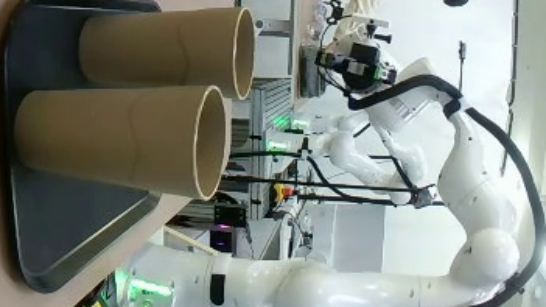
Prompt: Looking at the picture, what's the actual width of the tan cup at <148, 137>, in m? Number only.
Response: 0.070

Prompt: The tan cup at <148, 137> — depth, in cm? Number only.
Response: 38.8

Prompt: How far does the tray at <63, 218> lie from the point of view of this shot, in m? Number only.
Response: 0.501

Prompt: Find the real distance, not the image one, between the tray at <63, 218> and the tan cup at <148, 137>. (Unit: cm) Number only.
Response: 17.4

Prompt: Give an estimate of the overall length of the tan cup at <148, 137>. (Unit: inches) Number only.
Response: 6.8

